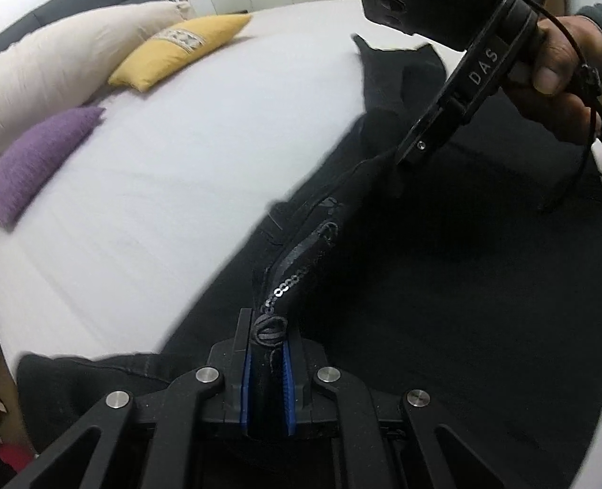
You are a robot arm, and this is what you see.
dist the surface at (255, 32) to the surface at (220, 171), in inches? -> 35 inches
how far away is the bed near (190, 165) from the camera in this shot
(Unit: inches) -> 16 inches
